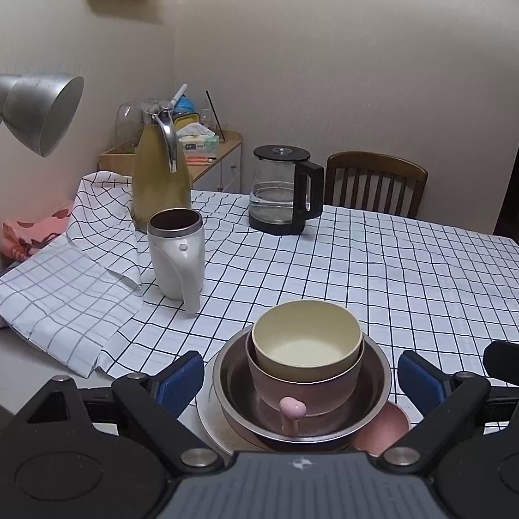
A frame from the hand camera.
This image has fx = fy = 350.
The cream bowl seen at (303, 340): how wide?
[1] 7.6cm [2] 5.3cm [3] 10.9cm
[3]
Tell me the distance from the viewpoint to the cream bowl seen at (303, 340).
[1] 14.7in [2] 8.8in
[1]
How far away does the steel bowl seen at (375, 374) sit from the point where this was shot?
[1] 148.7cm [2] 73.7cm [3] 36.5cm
[3]
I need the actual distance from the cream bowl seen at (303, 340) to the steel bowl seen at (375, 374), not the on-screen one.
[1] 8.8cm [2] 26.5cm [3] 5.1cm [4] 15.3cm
[1]
